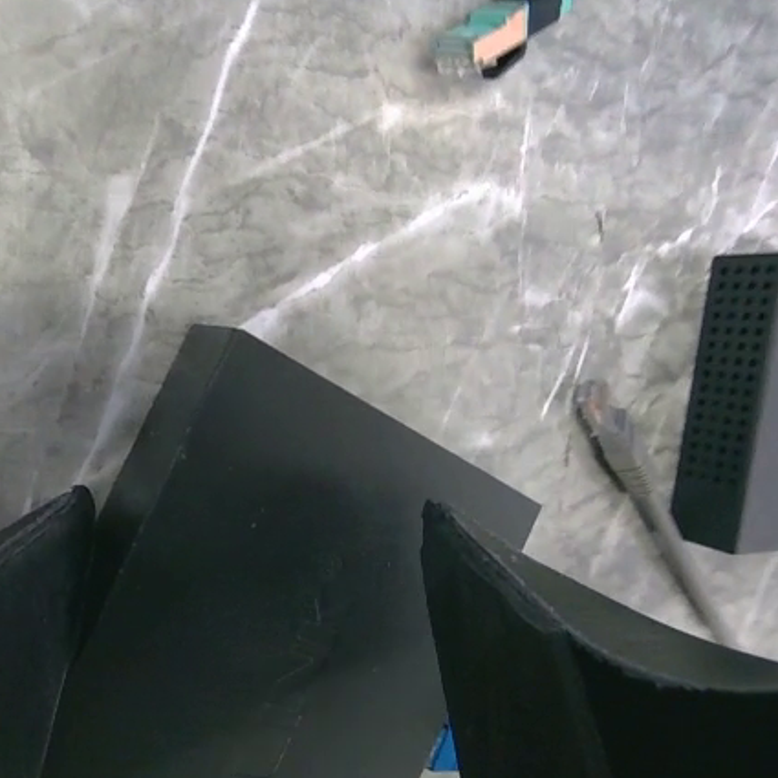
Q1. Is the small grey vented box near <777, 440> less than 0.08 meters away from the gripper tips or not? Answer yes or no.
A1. No

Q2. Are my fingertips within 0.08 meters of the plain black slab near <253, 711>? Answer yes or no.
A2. Yes

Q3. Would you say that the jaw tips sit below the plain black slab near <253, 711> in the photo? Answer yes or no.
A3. No

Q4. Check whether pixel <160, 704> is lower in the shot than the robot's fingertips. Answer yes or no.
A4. Yes

